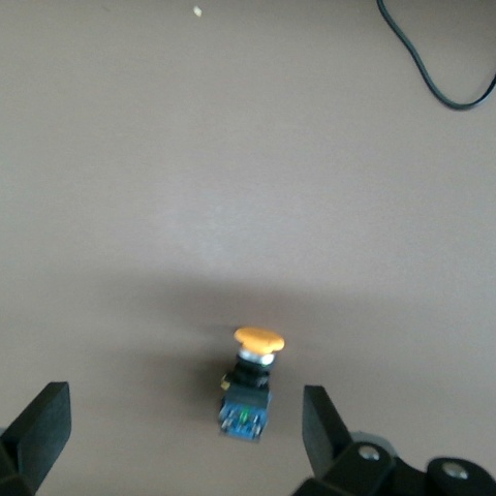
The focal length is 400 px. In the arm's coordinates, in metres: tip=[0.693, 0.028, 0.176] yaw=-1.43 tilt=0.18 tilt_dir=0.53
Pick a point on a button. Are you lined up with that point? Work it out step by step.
Button: pixel (249, 395)
Where the gripper would land: (215, 331)
Error right in the image ≈ 0.026 m
Error up in the image ≈ -0.043 m
Image right, in the arm's axes = (cos(yaw), sin(yaw)) = (cos(-1.43), sin(-1.43)) = (0.140, -0.990)
Image up, in the arm's axes = (-sin(yaw), cos(yaw)) = (0.990, 0.140)
Move = error right × image right + error up × image up = 0.026 × (0.140, -0.990) + (-0.043) × (0.990, 0.140) = (-0.039, -0.032) m
Target = tip + move = (0.693, 0.028) + (-0.039, -0.032) = (0.654, -0.004) m
Distance to move = √((-0.039)² + (-0.032)²) = 0.050 m
Lined up (within 0.02 m)? 0.050 ≥ 0.02, so no
